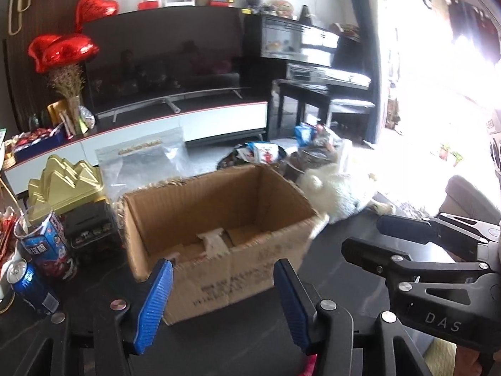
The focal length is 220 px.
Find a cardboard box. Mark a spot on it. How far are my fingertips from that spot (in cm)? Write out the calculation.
Where the fingertips would meet: pixel (222, 264), depth ≈ 13.1 cm
Cardboard box: pixel (267, 221), depth ≈ 40.1 cm
Forward = object depth − fingertip depth = 40.1 − 13.1 = 27.0 cm
Right of the fingertips ≈ 8.4 cm
Down from the fingertips ≈ -0.9 cm
Distance = √(forward² + right² + down²) = √(27.0² + 8.4² + (-0.9)²) = 28.3 cm
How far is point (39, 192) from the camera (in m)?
0.35
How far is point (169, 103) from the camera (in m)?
1.41
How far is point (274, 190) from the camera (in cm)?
34.9
